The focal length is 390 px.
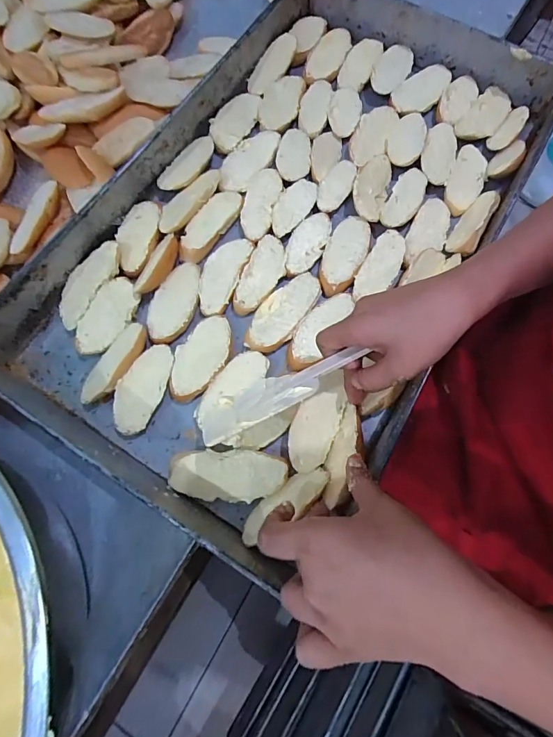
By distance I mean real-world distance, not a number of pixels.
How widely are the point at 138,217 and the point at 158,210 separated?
2.3 centimetres

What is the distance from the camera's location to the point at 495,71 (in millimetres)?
424

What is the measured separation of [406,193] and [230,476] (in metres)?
0.354

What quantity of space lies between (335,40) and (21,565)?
640 millimetres

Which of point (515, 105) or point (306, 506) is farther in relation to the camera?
point (515, 105)

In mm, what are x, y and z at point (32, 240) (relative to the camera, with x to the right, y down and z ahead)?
(-266, -144, 426)

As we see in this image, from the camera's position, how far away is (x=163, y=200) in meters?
0.450

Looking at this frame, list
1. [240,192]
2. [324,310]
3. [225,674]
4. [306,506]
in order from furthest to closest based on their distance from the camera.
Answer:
[225,674]
[240,192]
[324,310]
[306,506]

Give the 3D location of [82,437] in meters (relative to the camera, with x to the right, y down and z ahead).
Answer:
(-0.171, 0.058, 0.367)

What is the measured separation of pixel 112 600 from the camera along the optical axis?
1.226ft

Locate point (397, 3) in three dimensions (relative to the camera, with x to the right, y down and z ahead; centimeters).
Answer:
(15.0, -45.5, 41.7)

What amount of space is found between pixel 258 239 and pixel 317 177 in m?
0.108

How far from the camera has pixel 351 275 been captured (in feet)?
1.299

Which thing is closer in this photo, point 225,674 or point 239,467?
point 239,467

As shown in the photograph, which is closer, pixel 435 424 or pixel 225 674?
pixel 435 424

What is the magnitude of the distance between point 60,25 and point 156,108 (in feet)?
0.623

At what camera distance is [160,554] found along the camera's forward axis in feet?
1.220

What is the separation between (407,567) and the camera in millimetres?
212

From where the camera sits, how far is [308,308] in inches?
15.46

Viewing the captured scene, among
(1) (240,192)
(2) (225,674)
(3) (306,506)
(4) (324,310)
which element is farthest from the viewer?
(2) (225,674)

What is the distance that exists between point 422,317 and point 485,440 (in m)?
0.158

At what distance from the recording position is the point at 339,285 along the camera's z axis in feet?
1.299

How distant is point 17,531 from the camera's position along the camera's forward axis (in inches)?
10.02
